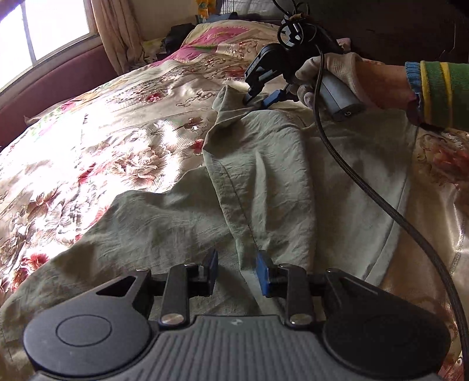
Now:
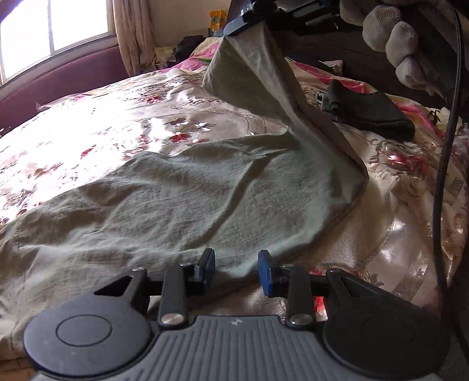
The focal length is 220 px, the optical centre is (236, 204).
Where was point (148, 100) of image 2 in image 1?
[147, 99]
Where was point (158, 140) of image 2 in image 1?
[174, 151]
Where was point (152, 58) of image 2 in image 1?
[140, 52]
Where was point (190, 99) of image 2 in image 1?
[197, 92]
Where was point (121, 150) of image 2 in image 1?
[128, 170]
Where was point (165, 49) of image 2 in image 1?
[153, 42]
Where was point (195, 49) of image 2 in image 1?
[185, 37]
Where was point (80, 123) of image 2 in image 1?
[71, 136]
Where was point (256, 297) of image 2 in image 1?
hidden
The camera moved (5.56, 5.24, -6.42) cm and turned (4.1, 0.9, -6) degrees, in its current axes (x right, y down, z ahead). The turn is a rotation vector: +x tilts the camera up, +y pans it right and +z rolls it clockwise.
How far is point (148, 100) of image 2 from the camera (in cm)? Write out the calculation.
In image 1: (147, 99)
Lens distortion: too large to triangulate
Estimated depth ≈ 57.8 cm
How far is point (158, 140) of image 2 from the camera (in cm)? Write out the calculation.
In image 1: (174, 151)
Lens distortion: too large to triangulate
Estimated depth ≈ 36.3 cm
